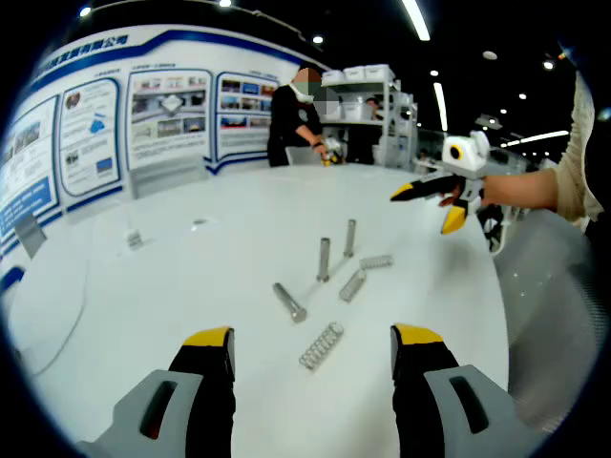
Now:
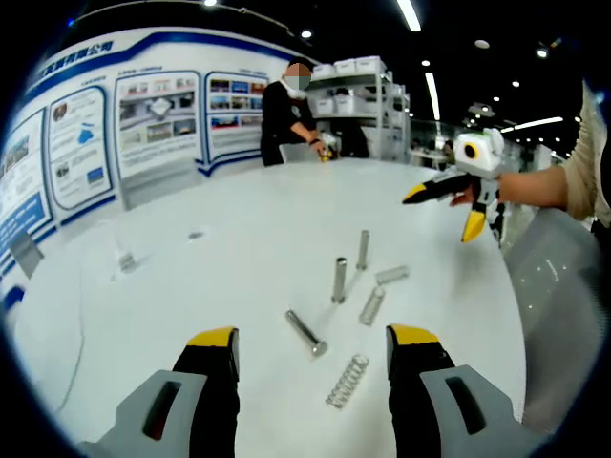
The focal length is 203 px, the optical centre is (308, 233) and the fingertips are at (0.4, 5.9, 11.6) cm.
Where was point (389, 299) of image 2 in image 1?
[372, 282]
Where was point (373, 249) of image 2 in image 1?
[361, 240]
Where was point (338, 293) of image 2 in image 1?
[322, 272]
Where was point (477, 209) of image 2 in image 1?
[459, 204]
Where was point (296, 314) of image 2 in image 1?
[282, 286]
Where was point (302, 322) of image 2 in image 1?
[287, 293]
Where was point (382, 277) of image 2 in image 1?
[366, 262]
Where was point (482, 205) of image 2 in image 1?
[464, 201]
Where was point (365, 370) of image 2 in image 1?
[340, 338]
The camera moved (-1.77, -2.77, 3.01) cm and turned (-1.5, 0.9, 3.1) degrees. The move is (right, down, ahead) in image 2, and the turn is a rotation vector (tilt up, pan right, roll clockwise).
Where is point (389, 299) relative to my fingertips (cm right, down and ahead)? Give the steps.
In image 1: (372, 282)
Lens distortion: too large to triangulate
Depth ≈ 22.4 cm
Right of the camera ≈ 9.9 cm
Down from the camera ≈ 8.0 cm
From the fingertips = (right, down, depth) − fingertips = (9.9, 8.0, 22.4) − (0.4, 5.9, 11.6) = (9.5, 2.1, 10.8) cm
Would closing now pinch that exact spot? no
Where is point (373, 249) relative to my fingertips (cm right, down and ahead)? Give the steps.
In image 1: (361, 240)
Lens distortion: small
With the camera's turn undone = (361, 240) rotated by (1.5, -0.9, -3.1) degrees = (358, 232)
Shift in y = 232 − 249 = -17 px
Pixels from centre = 232 − 233 = -1 px
Depth = (focal length × move down − pixels from centre × move ahead) / shift = (203 × (-2.77) − (-1) × 3.01) / (-17) = (-562.31 − (-3.01)) / (-17) = -559.3 / (-17) = 32.9 cm
Right of the camera ≈ 10.9 cm
Down from the camera ≈ 2.7 cm
From the fingertips = (right, down, depth) − fingertips = (10.9, 2.7, 32.9) − (0.4, 5.9, 11.6) = (10.5, -3.2, 21.3) cm
Would closing now pinch that exact spot? no
